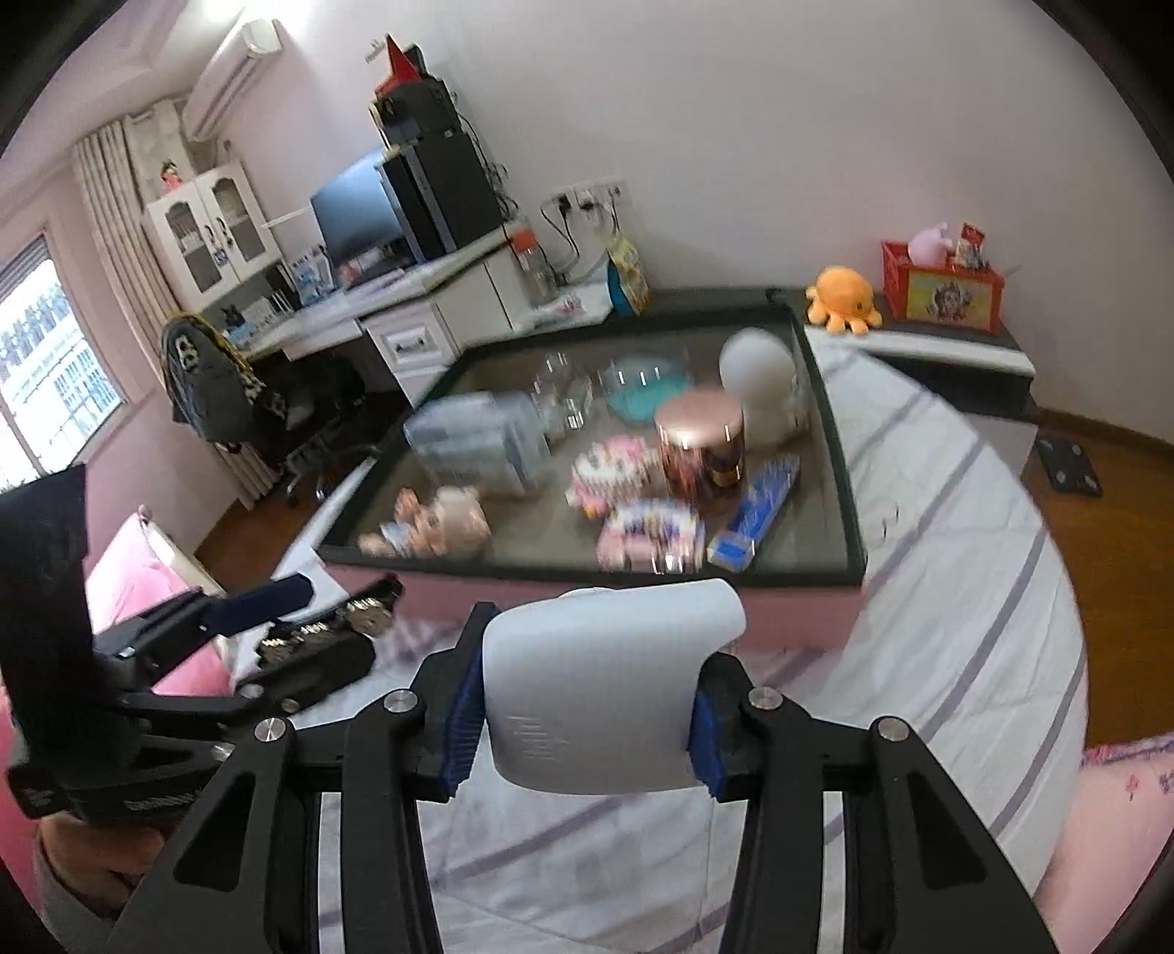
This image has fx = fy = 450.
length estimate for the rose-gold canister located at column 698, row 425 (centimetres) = 5.9
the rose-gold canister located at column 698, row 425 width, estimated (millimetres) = 42
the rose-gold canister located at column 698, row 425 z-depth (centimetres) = 21.2
